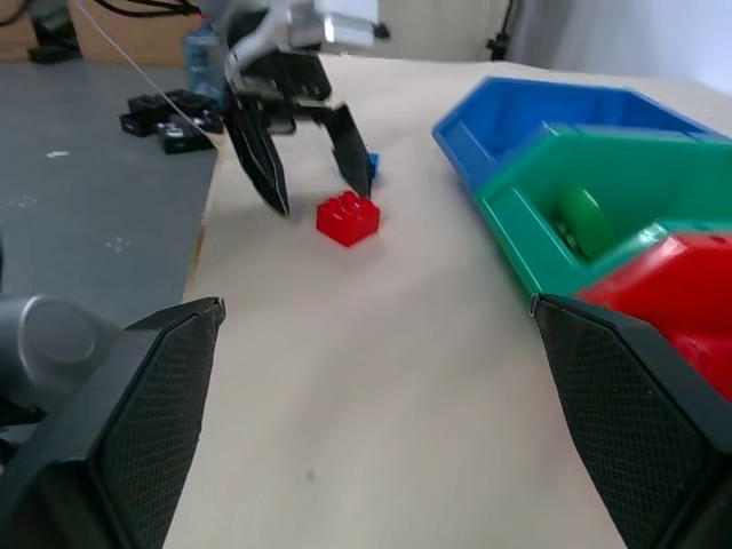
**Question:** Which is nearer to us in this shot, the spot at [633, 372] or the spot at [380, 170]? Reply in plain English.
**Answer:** Comparing the spot at [633, 372] and the spot at [380, 170], the smaller distance from the camera belongs to the spot at [633, 372].

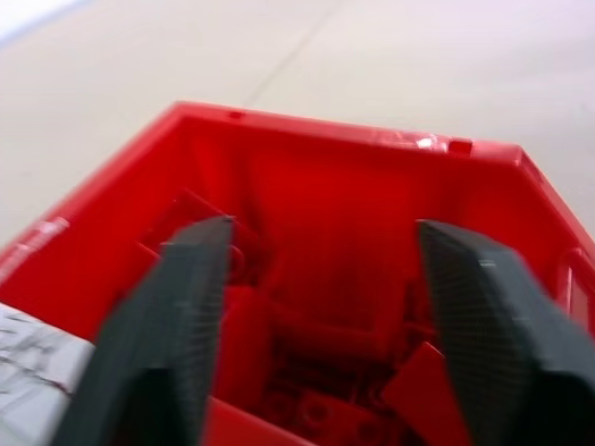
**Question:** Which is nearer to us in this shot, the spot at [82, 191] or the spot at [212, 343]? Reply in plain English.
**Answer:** Comparing the spot at [82, 191] and the spot at [212, 343], the smaller distance from the camera belongs to the spot at [212, 343].

